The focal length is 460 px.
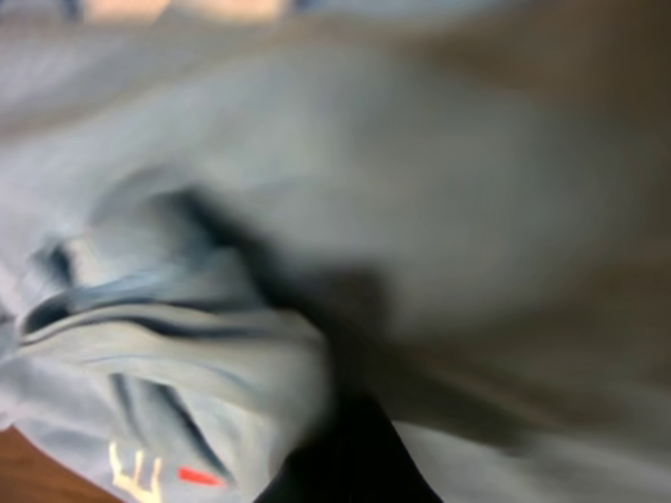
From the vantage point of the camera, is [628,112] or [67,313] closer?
[628,112]

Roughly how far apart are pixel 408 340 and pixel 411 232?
0.071ft

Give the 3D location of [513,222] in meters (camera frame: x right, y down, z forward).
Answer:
(0.030, -0.005, 0.075)

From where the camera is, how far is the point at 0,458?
0.957 feet

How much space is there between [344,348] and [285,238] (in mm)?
26

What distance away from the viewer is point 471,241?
0.078 m

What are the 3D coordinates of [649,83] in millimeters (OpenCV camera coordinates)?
(44, -23, 61)

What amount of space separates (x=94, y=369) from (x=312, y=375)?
73 millimetres

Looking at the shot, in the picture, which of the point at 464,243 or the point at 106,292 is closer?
the point at 464,243

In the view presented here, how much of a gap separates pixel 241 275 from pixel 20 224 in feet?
0.279

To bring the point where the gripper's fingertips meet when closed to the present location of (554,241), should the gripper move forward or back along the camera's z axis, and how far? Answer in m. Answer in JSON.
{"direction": "back", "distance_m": 0.022}

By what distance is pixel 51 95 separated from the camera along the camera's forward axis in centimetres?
11.0

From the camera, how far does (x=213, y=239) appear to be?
0.337 feet

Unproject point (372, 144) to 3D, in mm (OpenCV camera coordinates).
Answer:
(7, -19, 80)

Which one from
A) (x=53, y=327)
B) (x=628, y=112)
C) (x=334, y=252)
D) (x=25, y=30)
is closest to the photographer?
(x=628, y=112)

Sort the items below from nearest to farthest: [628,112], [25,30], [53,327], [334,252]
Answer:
[628,112], [334,252], [25,30], [53,327]

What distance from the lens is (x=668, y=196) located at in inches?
2.53

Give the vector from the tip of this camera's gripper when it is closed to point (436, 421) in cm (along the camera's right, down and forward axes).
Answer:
(1.9, 0.1, -0.1)

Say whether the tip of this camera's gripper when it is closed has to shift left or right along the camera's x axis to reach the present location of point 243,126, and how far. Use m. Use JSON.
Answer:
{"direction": "left", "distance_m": 0.021}

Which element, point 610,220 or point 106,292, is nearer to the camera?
point 610,220

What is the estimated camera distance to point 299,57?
0.266 feet

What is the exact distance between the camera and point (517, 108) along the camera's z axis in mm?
70

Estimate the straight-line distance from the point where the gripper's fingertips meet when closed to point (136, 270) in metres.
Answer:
0.062

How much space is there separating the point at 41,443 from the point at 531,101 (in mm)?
249

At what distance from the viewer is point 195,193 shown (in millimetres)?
100

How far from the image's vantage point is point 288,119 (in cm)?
8.5

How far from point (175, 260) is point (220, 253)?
0.039 feet
